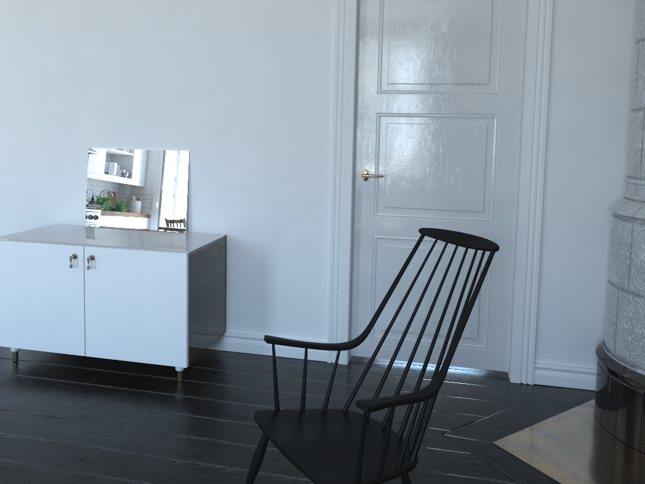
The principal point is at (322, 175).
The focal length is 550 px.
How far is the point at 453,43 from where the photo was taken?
3113mm

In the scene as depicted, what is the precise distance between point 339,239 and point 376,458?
1.59 m

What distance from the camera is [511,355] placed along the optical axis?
3.09m

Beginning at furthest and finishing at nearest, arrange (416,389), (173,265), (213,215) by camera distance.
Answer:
(213,215) → (173,265) → (416,389)

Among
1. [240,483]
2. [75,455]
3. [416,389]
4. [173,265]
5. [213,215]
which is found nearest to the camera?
[416,389]

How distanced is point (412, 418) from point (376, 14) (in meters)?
2.24

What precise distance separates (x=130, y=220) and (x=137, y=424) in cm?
132

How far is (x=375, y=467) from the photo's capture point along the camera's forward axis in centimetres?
169

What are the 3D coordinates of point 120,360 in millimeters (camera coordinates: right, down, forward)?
(-1195, 1094, 3284)

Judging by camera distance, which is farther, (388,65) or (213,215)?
(213,215)

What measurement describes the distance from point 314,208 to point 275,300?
0.62 metres

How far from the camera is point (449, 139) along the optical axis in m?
3.16

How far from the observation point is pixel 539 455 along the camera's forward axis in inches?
94.0

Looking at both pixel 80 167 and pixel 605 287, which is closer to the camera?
pixel 605 287

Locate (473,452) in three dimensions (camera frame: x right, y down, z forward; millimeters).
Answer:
(658, 1202, 2408)

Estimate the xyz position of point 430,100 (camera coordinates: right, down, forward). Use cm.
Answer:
(62, -43, 316)

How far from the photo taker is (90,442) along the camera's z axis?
2429 millimetres

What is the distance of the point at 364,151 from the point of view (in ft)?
10.7

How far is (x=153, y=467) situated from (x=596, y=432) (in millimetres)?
1995

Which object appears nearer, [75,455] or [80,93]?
[75,455]

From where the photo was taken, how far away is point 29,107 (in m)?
3.65

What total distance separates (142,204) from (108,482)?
170cm

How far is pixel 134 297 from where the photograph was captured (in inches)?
116
